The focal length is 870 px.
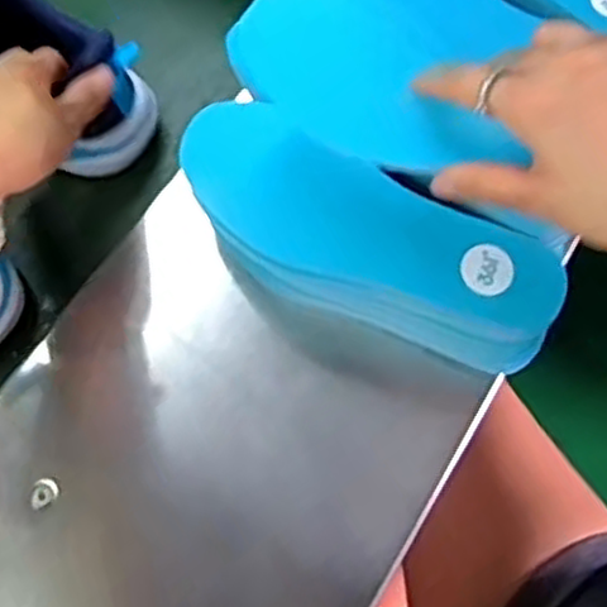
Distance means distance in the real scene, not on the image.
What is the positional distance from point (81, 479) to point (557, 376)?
0.862 meters

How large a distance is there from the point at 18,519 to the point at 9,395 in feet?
0.215

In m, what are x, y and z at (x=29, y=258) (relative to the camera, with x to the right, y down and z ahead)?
(-0.174, -0.031, 0.564)

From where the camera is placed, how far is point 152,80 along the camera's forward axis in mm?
615

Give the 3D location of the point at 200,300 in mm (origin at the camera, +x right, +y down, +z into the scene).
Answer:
(-68, -4, 587)

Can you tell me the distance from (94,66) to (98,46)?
1.4cm

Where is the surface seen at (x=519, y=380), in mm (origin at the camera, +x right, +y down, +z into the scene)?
(294, 101, 1193)

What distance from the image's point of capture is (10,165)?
0.410m

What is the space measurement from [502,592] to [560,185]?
0.378 m

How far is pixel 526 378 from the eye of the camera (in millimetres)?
1197

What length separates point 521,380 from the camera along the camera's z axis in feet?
3.908

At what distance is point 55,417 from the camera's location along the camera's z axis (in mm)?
509

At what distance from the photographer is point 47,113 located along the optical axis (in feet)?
1.430

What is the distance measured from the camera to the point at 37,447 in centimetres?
50.1

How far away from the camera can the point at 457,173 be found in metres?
0.369

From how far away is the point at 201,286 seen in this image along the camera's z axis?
58.8 cm
